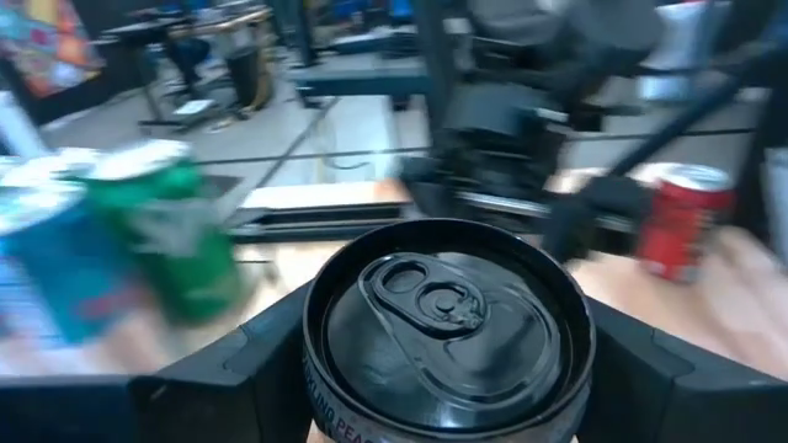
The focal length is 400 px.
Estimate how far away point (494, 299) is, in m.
0.08
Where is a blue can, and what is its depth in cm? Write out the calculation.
Location: (75, 288)
Edges: (73, 185), (73, 345)
Apparent size = 345 - 185 = 160 px
Real size ~ 8.0 cm
Depth = focal length * real size / apparent size = 400 * 8.0 / 160 = 20.0 cm
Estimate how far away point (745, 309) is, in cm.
40.7
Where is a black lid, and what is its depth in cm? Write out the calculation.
Location: (441, 337)
Edges: (324, 337), (559, 337)
Apparent size = 559 - 324 = 235 px
Real size ~ 4.4 cm
Depth = focal length * real size / apparent size = 400 * 4.4 / 235 = 7.5 cm
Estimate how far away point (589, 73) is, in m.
0.26
